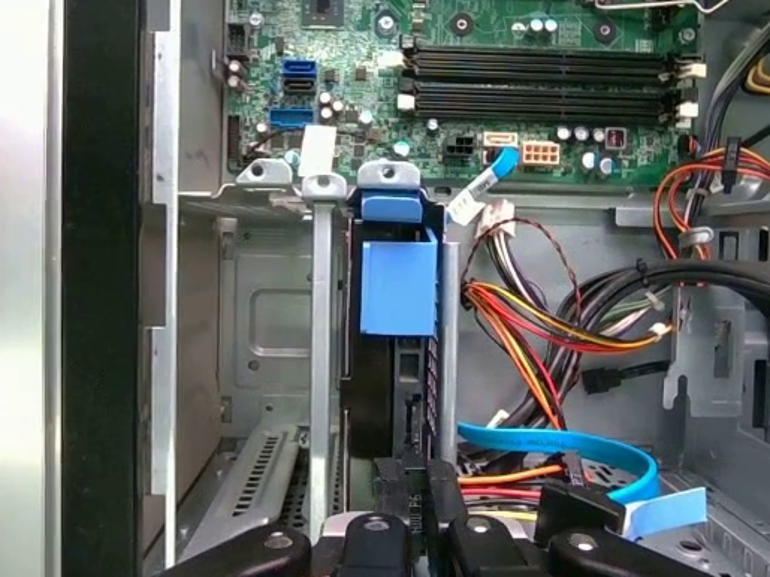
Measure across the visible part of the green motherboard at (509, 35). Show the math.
Actual size ~ 24.5 cm
Edge pixels: (229, 30), (699, 39)
Size in pixels = sqrt((699 - 229)**2 + (39 - 30)**2) = 470 px
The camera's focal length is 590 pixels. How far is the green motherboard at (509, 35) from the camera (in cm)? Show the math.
Distance = focal length * actual size / size in pixels = 590 * 24.5 / 470 = 30.8 cm
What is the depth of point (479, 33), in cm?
30.8
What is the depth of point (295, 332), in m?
0.323
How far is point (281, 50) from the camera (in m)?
0.302
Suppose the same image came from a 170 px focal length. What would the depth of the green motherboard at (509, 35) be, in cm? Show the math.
Distance = focal length * actual size / size in pixels = 170 * 24.5 / 470 = 8.9 cm
